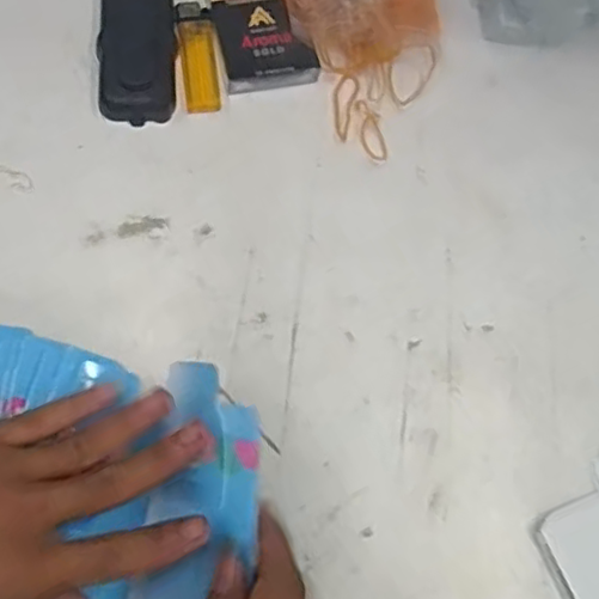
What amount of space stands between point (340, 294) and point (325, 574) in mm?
146

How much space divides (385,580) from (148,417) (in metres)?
0.152

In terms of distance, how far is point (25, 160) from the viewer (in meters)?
0.442

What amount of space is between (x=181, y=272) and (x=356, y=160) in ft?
0.443

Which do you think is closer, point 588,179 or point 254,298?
point 254,298

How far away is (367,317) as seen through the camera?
45.2cm

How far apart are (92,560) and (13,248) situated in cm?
18.7

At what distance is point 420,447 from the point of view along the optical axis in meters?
0.438

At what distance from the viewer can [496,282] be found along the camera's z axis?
0.467m

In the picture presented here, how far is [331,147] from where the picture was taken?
1.562ft

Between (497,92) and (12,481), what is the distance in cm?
37.7

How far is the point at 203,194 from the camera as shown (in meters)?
0.451

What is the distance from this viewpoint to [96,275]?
429mm

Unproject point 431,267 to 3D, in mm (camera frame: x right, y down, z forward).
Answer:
(76, -23, 465)

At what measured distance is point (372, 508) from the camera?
42.5 centimetres

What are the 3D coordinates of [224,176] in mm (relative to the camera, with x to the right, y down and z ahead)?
(-47, -78, 458)

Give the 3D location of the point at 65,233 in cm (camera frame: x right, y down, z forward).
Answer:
(-14.3, -3.9, 43.3)

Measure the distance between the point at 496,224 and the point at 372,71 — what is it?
0.124 m

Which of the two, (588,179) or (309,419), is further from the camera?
(588,179)

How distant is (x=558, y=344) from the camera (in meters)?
0.464
